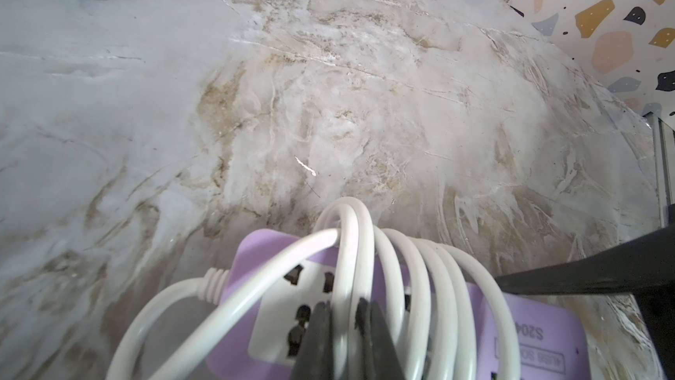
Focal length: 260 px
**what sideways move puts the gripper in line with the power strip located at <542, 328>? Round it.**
right: 8 centimeters

